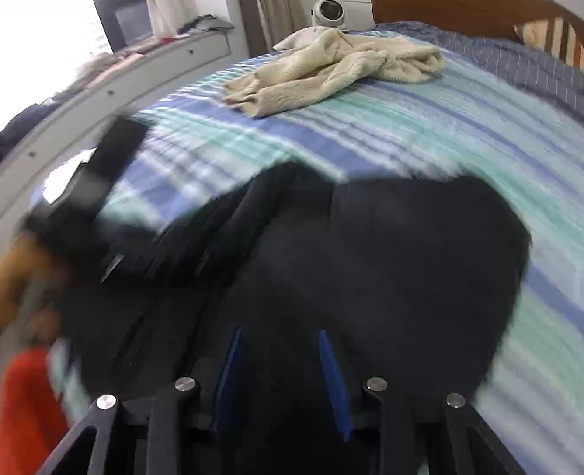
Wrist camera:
What depth would a depth sensor at the camera report for point [334, 36]?
[A] 62.5 cm [B] 129.4 cm [C] 267.9 cm [D] 30.2 cm
Answer: [A]
Which object, point [413, 463] or point [497, 371], has more distance to the camera?
[A] point [413, 463] [B] point [497, 371]
Answer: [B]
Where along the depth axis is point [312, 106], counting from the camera?
[A] 76.8 cm [B] 49.5 cm
Answer: [B]
